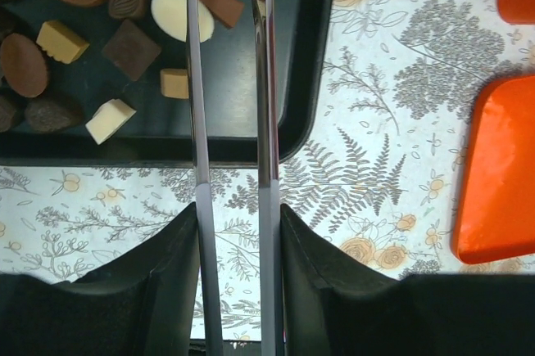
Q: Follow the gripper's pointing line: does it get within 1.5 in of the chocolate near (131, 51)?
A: No
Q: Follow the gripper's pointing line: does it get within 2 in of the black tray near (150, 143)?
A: No
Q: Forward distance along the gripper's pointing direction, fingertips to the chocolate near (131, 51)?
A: Approx. 4.4 in
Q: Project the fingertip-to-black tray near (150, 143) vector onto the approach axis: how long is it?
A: Approx. 3.6 in
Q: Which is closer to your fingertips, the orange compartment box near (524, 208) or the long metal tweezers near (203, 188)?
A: The long metal tweezers
